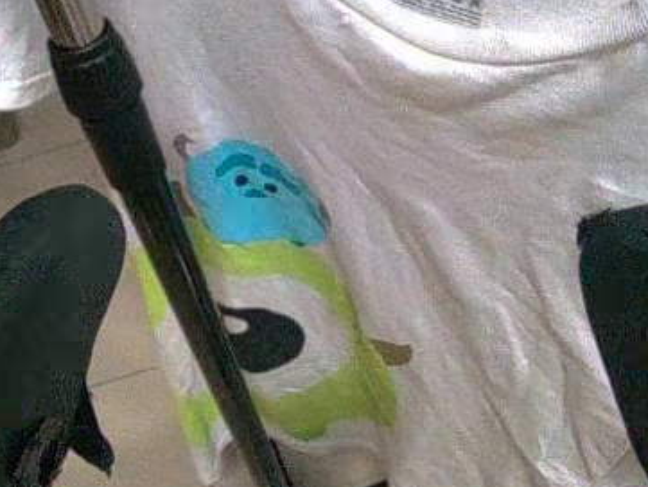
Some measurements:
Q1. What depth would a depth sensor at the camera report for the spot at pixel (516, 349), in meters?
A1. 0.417 m.

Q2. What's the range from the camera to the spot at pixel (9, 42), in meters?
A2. 0.385 m.

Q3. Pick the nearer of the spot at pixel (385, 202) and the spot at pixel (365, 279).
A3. The spot at pixel (385, 202).

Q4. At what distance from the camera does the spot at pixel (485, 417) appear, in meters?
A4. 0.488 m.

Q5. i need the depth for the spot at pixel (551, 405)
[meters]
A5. 0.433 m.

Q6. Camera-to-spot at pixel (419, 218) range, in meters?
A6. 0.387 m.

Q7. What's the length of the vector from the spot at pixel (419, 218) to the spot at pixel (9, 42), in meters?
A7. 0.245 m.

